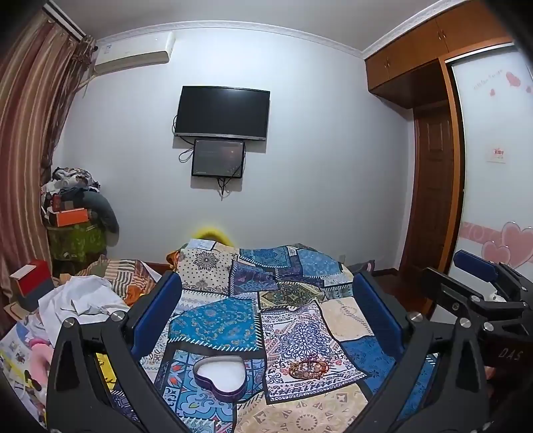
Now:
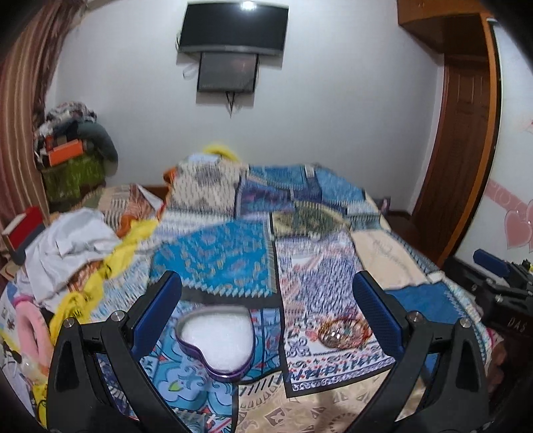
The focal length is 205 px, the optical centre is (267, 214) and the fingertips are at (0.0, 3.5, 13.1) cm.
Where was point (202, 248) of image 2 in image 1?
[206, 319]
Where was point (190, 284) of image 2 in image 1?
[199, 343]
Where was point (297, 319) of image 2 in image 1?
[274, 362]
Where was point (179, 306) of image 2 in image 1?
[193, 357]
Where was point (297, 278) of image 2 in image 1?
[276, 338]
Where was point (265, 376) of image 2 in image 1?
[253, 395]
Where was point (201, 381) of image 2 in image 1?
[211, 402]
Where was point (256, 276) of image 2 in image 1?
[247, 339]
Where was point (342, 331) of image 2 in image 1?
[305, 368]
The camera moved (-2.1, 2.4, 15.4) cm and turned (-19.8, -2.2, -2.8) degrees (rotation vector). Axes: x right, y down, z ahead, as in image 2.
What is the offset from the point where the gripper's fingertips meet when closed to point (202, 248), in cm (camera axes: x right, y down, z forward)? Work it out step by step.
Match in image 1: (206, 319)
Lens distortion: too large to triangulate
Estimated depth ~ 36.9 cm
Right of the camera ~ -12.1 cm
Down from the camera ~ 6.3 cm
Offset = (right, down, depth) - fingertips = (-12.1, 6.3, 36.9) - (0.0, 3.5, 13.1) = (-12.1, 2.8, 23.8) cm
Between the fingers? no
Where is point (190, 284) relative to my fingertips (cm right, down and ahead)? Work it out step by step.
Match in image 1: (199, 343)
Lens distortion: too large to triangulate
Estimated depth ~ 29.0 cm
Right of the camera ~ -12.0 cm
Down from the camera ~ 10.8 cm
Offset = (right, down, depth) - fingertips = (-12.0, 10.8, 29.0) - (0.0, 3.5, 13.1) = (-12.0, 7.3, 15.9) cm
Between the fingers? no
